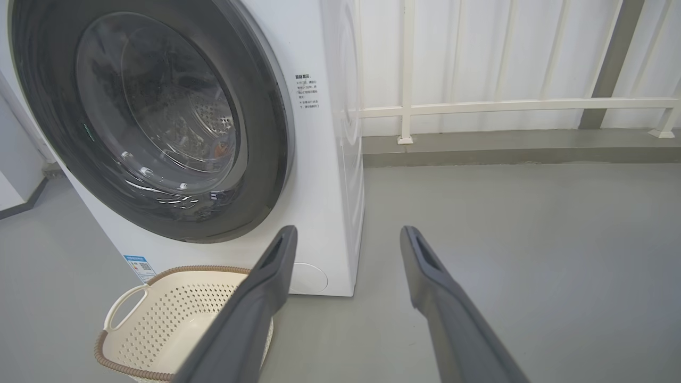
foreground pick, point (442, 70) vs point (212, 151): point (212, 151)
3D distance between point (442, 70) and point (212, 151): 38.4 in
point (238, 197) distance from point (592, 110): 60.2 in
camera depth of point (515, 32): 37.8 in
